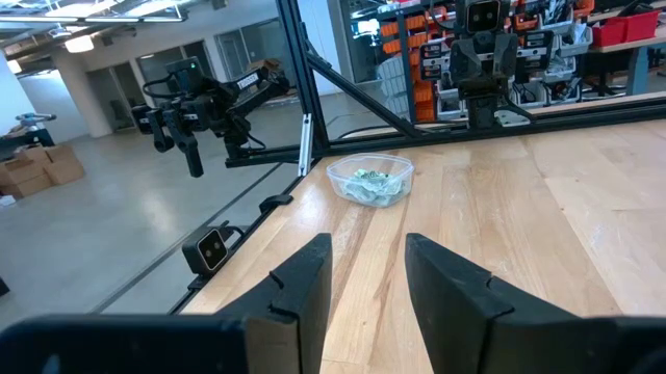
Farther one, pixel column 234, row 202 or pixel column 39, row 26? Pixel column 39, row 26
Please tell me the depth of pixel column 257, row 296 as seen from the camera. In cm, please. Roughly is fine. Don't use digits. Six centimetres
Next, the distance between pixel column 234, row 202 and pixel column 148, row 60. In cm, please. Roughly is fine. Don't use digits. Three hundred sixty centimetres
